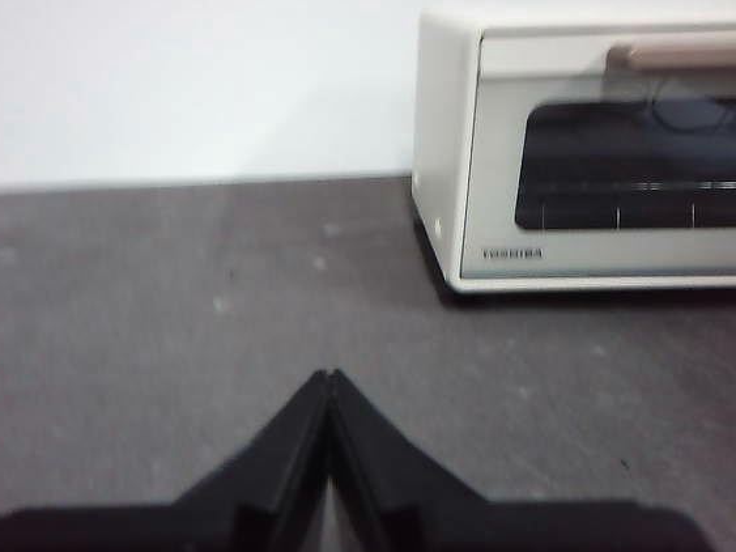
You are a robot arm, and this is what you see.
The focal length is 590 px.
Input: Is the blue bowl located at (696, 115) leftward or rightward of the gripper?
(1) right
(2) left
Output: 1
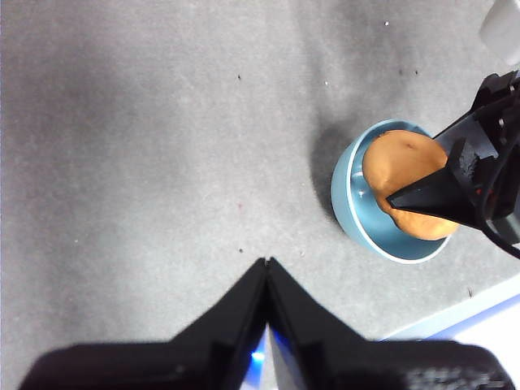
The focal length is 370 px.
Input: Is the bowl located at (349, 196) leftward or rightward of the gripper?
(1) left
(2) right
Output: 2
